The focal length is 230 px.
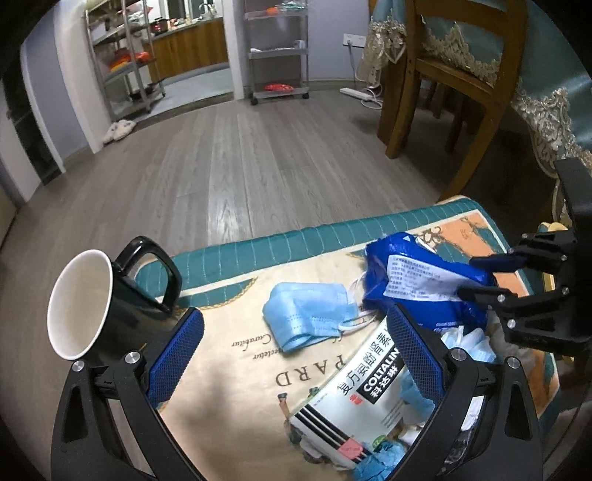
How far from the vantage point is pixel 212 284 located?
8.71 inches

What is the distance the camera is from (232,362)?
0.589 ft

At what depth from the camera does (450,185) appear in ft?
1.69

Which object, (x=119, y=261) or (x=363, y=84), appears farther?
(x=363, y=84)

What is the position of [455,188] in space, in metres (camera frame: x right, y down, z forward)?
(0.436, -0.154, 0.503)

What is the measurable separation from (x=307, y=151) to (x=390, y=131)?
0.34m

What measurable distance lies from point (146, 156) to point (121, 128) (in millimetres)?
639

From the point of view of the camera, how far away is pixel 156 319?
143mm

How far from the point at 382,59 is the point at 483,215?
2.147 ft

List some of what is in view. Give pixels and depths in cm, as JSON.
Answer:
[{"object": "wrapper", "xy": [418, 281], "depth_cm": 17.3}, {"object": "white COLTALIN medicine box", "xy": [355, 400], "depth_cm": 14.3}, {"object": "mat", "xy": [237, 259], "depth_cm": 23.6}, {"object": "grey plank floor", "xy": [259, 155], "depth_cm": 77.3}, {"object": "black mug", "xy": [111, 307], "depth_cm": 9.4}, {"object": "light blue face mask", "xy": [307, 318], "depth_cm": 17.6}]

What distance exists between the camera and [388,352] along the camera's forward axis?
164mm

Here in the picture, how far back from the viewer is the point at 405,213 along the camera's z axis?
0.27m

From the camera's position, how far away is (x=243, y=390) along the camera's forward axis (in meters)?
0.17

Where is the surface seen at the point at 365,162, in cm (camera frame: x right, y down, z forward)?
(23.9, -28.5, 73.5)

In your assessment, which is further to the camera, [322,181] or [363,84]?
[363,84]

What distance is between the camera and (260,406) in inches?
6.14

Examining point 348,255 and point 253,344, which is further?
point 348,255

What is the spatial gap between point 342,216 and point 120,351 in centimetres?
56.0
